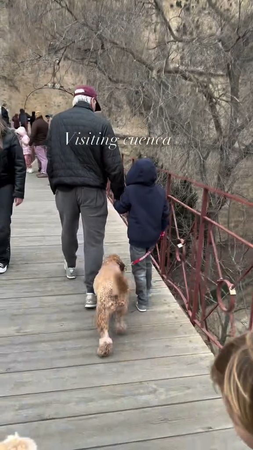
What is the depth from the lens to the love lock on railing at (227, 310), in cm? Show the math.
Opposite edges: (222, 277), (222, 342)
Physical size across the view ~ 41.9 cm
Size in the image = 342 - 277 = 65 px
Focal length ~ 360 px
Depth = focal length * physical size / size in the image = 360 * 41.9 / 65 = 232.1 cm
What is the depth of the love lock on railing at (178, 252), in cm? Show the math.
Opposite edges: (182, 239), (179, 261)
Physical size across the view ~ 20.4 cm
Size in the image = sqrt((182 - 179)**2 + (261 - 239)**2) = 22 px
Depth = focal length * physical size / size in the image = 360 * 20.4 / 22 = 333.8 cm
